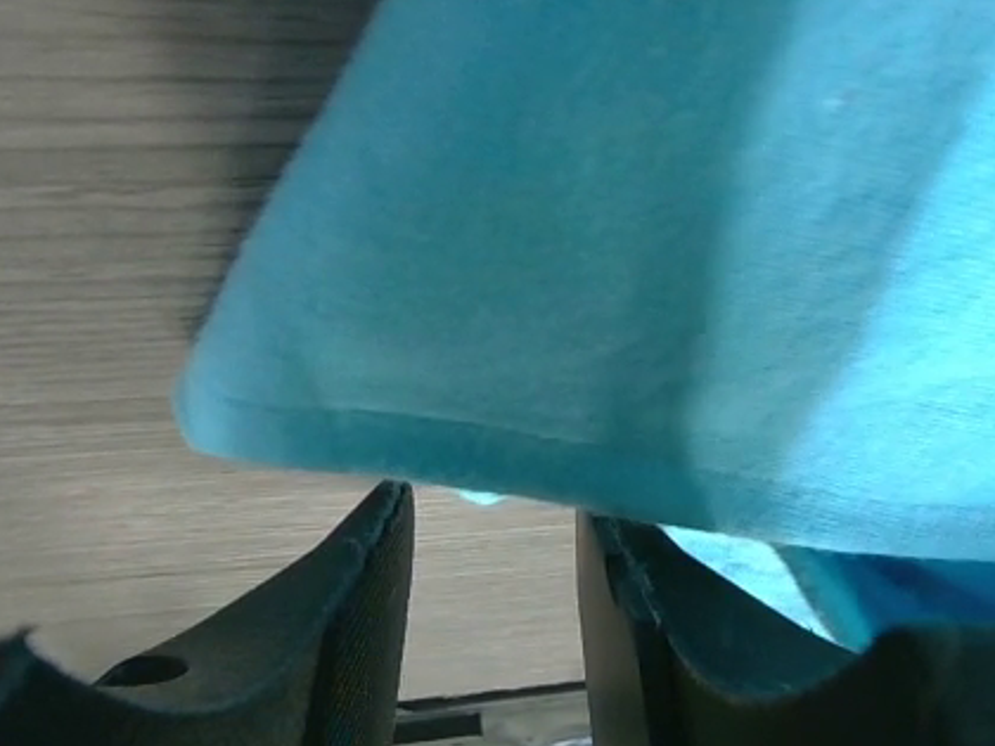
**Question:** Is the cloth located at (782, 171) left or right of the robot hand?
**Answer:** Right.

